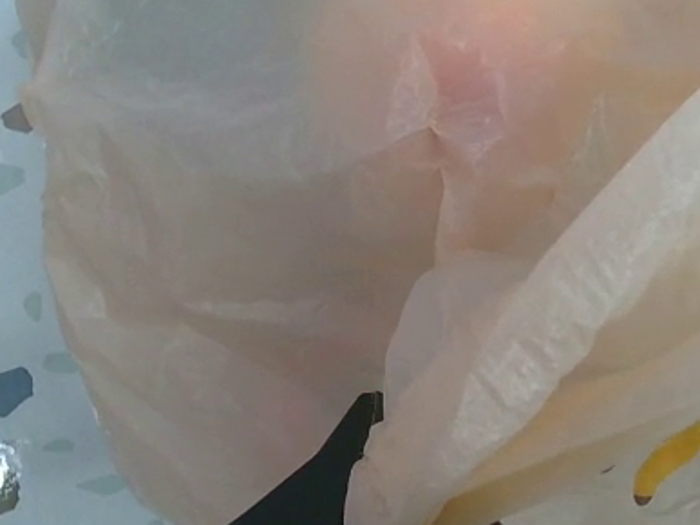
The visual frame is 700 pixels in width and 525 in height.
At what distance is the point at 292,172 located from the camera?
21.0cm

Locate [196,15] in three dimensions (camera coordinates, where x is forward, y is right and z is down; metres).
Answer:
(0.218, -0.045, -0.073)

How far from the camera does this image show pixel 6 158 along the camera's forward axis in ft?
0.719

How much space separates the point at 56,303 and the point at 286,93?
9.2 centimetres

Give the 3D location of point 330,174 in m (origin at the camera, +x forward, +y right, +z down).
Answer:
(0.211, -0.005, -0.026)

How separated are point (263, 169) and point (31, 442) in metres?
0.109

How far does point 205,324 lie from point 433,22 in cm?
11.7

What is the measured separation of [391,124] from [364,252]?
4.2 centimetres

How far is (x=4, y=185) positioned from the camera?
219 mm

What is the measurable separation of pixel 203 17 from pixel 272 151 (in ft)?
0.151

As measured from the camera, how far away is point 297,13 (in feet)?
0.726

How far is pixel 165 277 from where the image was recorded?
0.198 metres

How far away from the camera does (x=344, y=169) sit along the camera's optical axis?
212 mm

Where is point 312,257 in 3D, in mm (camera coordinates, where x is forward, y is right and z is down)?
(203, -10, -1)

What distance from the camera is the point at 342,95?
0.715 feet

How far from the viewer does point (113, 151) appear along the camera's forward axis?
7.93 inches

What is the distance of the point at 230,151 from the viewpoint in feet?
0.682
